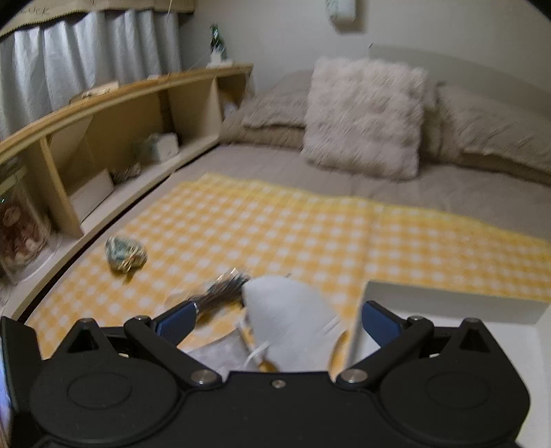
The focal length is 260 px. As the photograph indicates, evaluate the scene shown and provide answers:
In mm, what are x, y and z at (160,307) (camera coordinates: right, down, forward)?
(-180, 101, 342)

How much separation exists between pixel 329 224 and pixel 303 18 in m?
1.001

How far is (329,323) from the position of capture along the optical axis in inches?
11.48

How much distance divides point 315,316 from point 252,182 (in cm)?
44.0

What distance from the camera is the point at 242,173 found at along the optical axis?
0.705 meters

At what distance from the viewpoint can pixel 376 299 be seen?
1.047 ft

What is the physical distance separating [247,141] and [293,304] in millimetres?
744

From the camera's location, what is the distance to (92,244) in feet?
1.574

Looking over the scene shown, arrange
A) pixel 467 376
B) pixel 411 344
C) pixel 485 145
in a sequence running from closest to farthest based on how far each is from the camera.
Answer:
pixel 467 376 < pixel 411 344 < pixel 485 145

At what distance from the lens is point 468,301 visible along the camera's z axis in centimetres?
27.0

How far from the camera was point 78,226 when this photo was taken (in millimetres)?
432

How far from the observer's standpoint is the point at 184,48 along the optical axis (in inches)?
39.49

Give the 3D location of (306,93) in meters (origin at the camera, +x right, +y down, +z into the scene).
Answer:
(0.083, -0.496, 0.771)

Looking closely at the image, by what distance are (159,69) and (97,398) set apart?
1.206 metres

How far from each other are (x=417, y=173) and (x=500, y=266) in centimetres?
39.8

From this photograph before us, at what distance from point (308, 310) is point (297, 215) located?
27.6 cm

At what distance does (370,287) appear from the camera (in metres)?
0.313

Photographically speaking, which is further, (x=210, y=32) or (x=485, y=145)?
(x=210, y=32)

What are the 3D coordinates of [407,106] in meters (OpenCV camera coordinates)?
(0.340, -0.357, 0.565)

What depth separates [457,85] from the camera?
0.759 meters

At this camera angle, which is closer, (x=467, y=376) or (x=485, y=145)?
(x=467, y=376)

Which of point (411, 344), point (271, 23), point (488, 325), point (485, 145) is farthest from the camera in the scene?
point (271, 23)

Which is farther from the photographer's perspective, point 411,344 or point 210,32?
point 210,32
